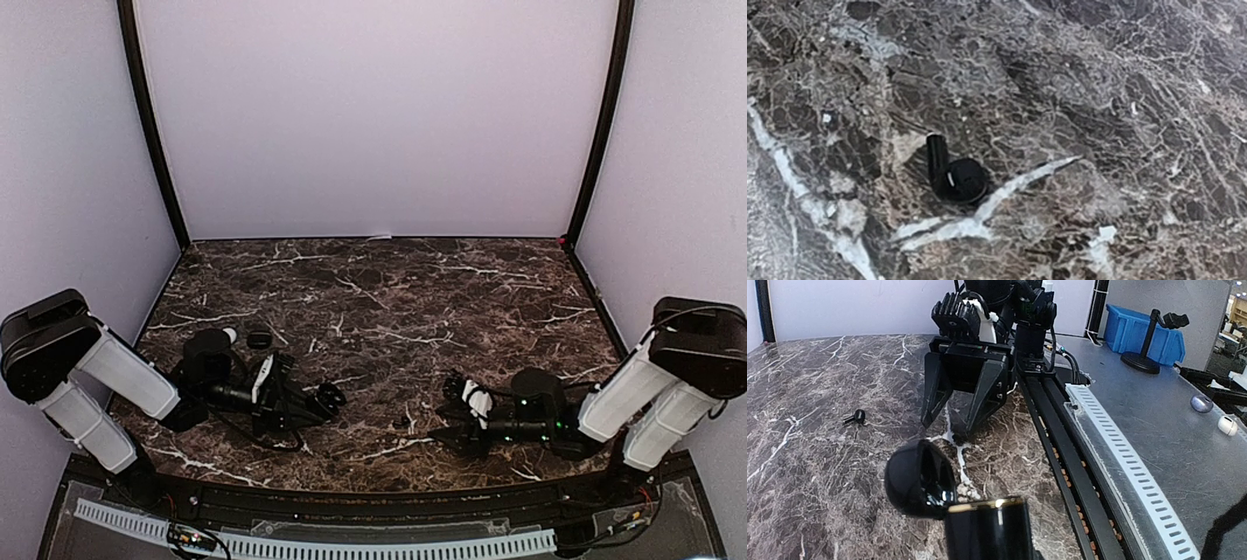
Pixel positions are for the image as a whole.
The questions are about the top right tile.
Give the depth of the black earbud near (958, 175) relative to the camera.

The camera is 14.0cm from the black earbud near (958, 175).

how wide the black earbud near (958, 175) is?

Maybe 1.5cm.

